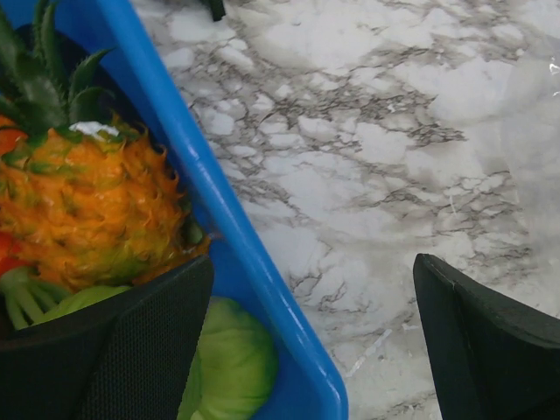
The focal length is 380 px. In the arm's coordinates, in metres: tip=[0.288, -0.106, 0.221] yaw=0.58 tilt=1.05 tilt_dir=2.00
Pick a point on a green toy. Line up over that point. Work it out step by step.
Green toy: pixel (229, 367)
Spot straight below the gripper: (282, 265)
Gap right in the picture: about -0.029 m
Gap up in the picture: about -0.066 m
Picture right, in the arm's axes = (cos(yaw), sin(yaw)) = (cos(0.58), sin(0.58)) = (0.836, 0.548)
Picture up, in the arm's axes = (-sin(yaw), cos(yaw)) = (-0.548, 0.836)
Move = gap right * picture right + gap up * picture up = -0.029 * (0.836, 0.548) + (-0.066) * (-0.548, 0.836) = (0.012, -0.071) m
Goal = tip + move = (0.288, -0.106) + (0.012, -0.071) = (0.300, -0.177) m
Distance to move = sqrt(0.012^2 + (-0.071)^2) = 0.072 m
Lined up to begin with (within 0.02 m)? 0.072 >= 0.02, so no
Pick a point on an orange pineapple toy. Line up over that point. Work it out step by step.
Orange pineapple toy: pixel (80, 201)
Spot straight below the gripper: (282, 265)
Gap right in the picture: about -0.111 m
Gap up in the picture: about 0.035 m
Picture right, in the arm's axes = (cos(yaw), sin(yaw)) = (cos(0.58), sin(0.58)) = (0.836, 0.548)
Picture up, in the arm's axes = (-sin(yaw), cos(yaw)) = (-0.548, 0.836)
Move = gap right * picture right + gap up * picture up = -0.111 * (0.836, 0.548) + 0.035 * (-0.548, 0.836) = (-0.112, -0.032) m
Goal = tip + move = (0.288, -0.106) + (-0.112, -0.032) = (0.176, -0.138) m
Distance to move = sqrt((-0.112)^2 + (-0.032)^2) = 0.116 m
Lined up to begin with (within 0.02 m)? 0.116 >= 0.02, so no
